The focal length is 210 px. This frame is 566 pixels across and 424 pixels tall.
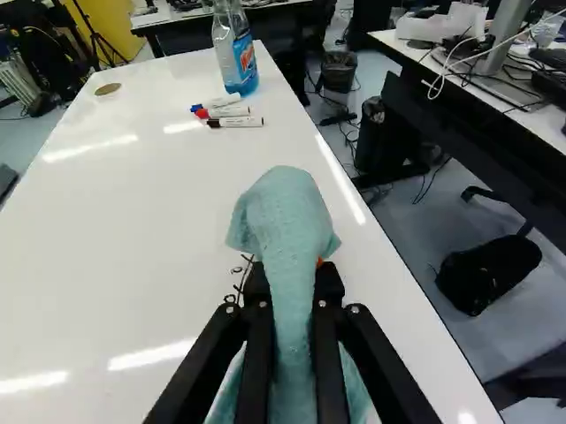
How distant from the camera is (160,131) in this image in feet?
1.475

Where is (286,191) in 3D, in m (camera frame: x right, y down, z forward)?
(-0.004, -0.022, 0.158)

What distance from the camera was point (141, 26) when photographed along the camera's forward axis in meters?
1.199

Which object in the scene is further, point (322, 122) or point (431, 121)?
point (322, 122)

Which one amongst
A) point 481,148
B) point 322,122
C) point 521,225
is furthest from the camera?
point 322,122

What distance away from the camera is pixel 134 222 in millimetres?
307

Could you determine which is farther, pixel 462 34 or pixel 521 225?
pixel 521 225

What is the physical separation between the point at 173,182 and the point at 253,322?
31.9 cm

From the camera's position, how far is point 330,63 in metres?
1.659

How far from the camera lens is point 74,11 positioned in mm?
2392

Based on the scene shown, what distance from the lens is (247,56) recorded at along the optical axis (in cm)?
48.0

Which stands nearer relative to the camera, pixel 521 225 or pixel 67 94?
pixel 521 225

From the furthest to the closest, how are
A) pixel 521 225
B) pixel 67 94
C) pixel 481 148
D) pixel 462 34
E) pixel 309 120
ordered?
1. pixel 67 94
2. pixel 521 225
3. pixel 462 34
4. pixel 481 148
5. pixel 309 120

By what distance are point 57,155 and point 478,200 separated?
5.963 ft

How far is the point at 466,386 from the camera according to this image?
18.6 centimetres

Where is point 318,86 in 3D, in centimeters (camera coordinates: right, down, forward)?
(22.9, -114.4, 178.4)

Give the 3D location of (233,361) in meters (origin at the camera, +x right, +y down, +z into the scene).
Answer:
(-0.056, 0.134, 0.199)

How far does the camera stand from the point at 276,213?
15.1 centimetres

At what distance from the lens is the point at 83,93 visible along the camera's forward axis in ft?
1.972

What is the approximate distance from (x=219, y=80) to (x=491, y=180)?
0.768 m

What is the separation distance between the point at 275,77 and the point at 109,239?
55.5cm

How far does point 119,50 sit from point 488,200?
4.640 metres

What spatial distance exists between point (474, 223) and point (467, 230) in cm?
6.9
